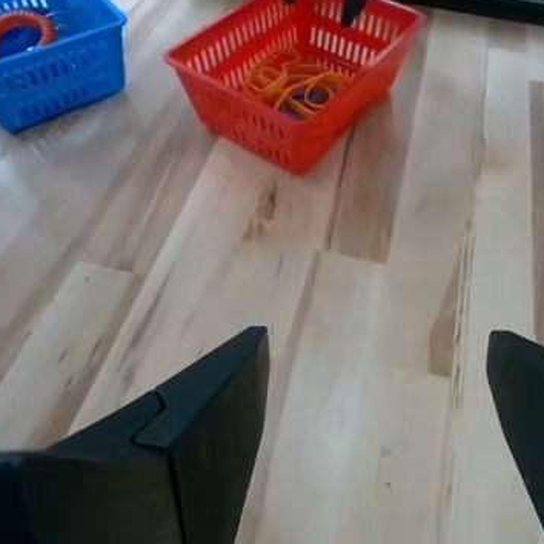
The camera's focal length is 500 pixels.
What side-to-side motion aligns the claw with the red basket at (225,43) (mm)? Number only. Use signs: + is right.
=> -87
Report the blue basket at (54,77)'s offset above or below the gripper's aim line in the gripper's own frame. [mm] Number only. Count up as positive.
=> +65
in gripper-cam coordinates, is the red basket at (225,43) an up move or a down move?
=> up
